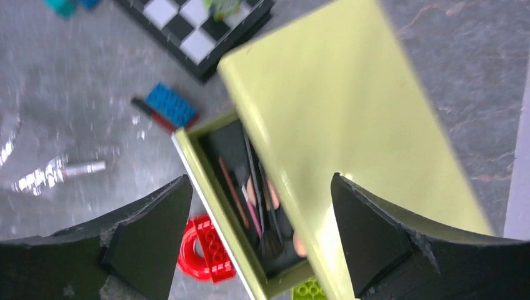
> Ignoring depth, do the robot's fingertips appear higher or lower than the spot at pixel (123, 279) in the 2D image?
Higher.
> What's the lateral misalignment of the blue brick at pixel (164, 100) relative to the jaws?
0.133 metres to the left.
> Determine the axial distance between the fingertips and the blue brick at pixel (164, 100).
0.203 metres.
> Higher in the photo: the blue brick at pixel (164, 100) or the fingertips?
The blue brick at pixel (164, 100).
